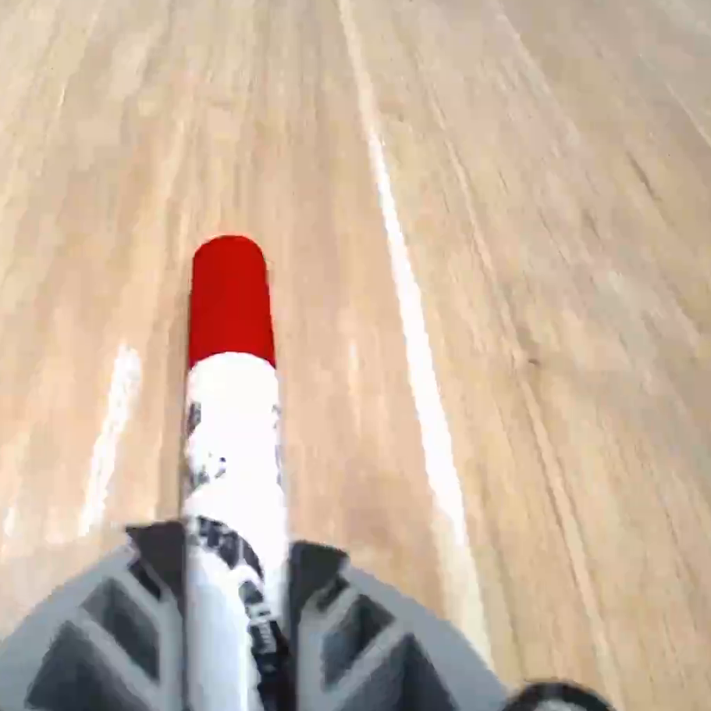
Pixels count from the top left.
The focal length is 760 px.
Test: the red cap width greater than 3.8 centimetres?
no
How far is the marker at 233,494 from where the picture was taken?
11.7 centimetres
